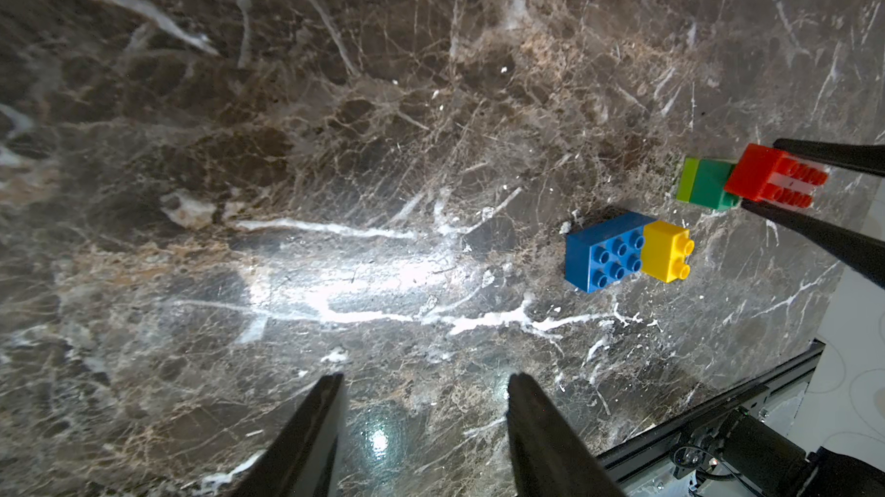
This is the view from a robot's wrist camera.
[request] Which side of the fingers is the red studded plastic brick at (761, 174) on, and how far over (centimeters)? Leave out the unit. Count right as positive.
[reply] +21.3
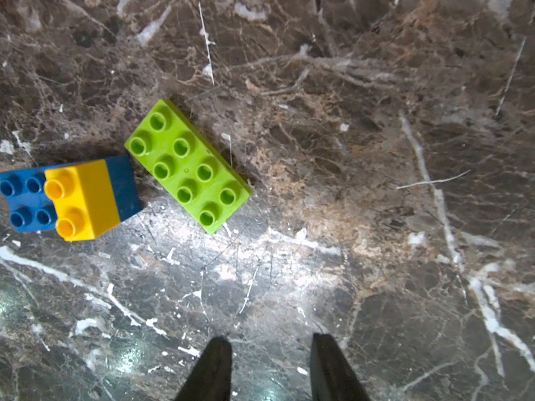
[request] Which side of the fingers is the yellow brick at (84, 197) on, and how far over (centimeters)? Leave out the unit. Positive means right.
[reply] -8.4
